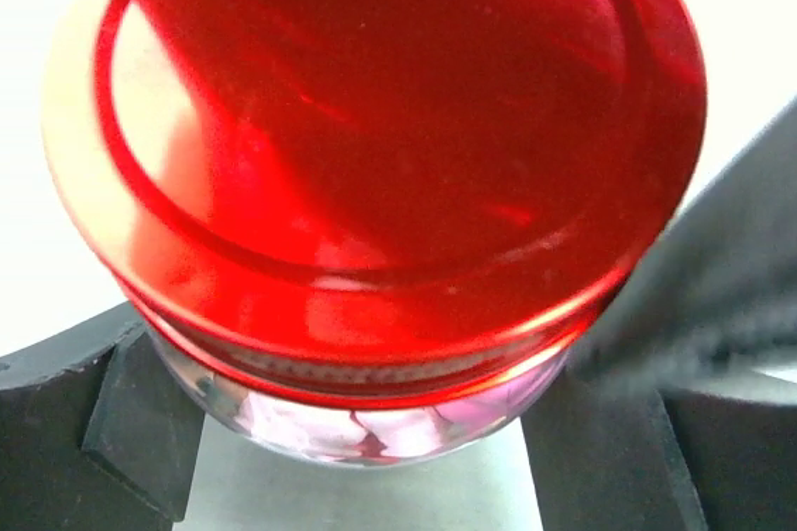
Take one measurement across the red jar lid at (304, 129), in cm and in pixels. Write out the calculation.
True size ≈ 6.4 cm
Endpoints: (44, 120), (698, 144)
Size in pixels = √((698 − 44)² + (144 − 120)²) = 654 px
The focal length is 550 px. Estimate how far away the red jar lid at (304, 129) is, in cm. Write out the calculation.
Depth = focal length × true size ÷ size in pixels = 550 × 6.4 ÷ 654 = 5.4 cm
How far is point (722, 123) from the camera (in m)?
0.204
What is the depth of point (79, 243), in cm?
18.1
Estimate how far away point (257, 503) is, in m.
0.149
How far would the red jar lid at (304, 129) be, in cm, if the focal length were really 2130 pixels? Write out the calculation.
Depth = focal length × true size ÷ size in pixels = 2130 × 6.4 ÷ 654 = 20.8 cm
